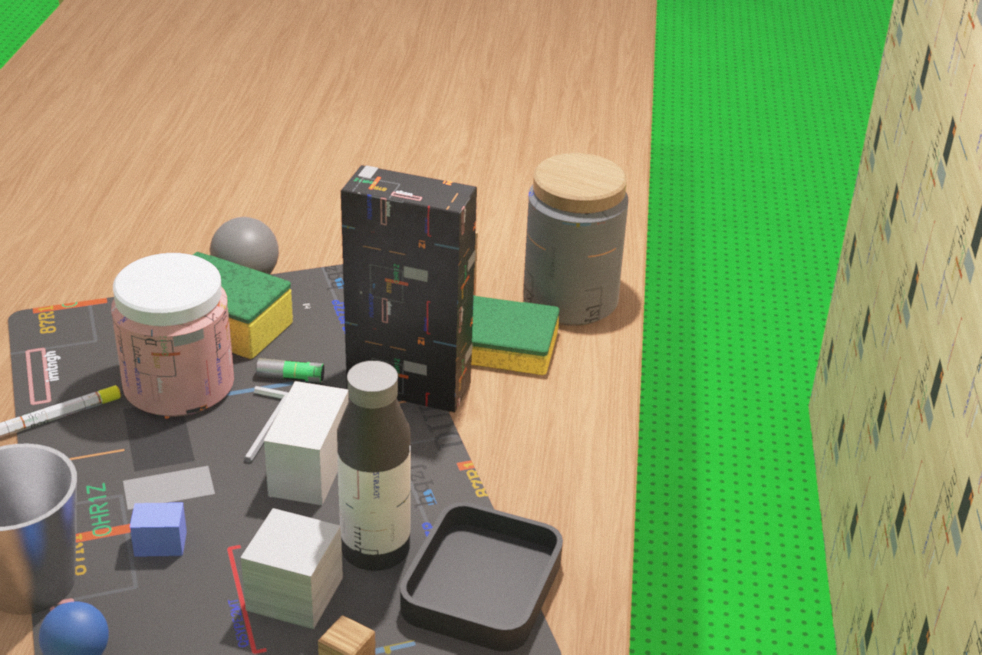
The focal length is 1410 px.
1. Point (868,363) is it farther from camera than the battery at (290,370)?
Yes
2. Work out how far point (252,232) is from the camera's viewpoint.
114.9 centimetres
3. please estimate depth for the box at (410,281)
99.6 centimetres
